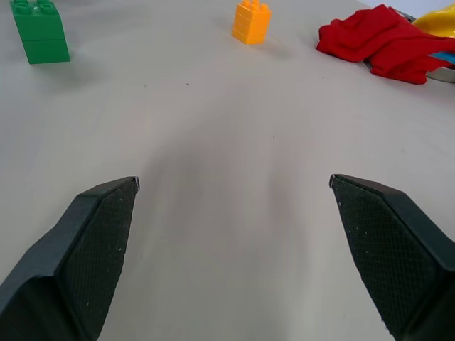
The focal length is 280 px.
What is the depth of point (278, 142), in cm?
21.4
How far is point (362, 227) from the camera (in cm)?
8.2
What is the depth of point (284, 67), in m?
0.326
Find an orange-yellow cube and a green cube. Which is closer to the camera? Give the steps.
Orange-yellow cube: at (252, 19), depth ≈ 32.5 cm
Green cube: at (45, 51), depth ≈ 22.1 cm
Depths: 22.1 < 32.5
Answer: green cube
